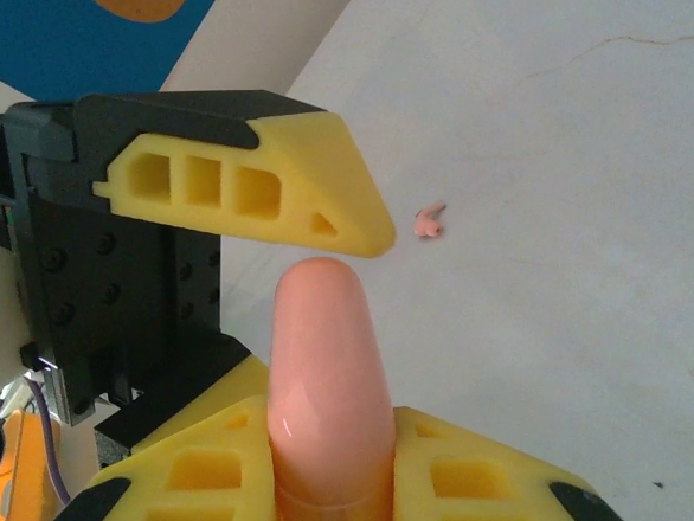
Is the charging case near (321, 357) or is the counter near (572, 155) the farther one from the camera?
The counter.
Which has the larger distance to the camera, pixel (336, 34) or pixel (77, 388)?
Pixel (336, 34).
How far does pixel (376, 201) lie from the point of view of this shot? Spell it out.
One hundred eight millimetres.
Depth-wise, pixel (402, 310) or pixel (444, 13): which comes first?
Pixel (402, 310).
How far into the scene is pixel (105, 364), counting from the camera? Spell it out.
One hundred forty-eight millimetres.
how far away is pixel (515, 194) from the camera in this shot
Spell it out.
Three hundred twenty-four millimetres.
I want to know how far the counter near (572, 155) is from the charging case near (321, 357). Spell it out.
Two hundred eighty-eight millimetres.
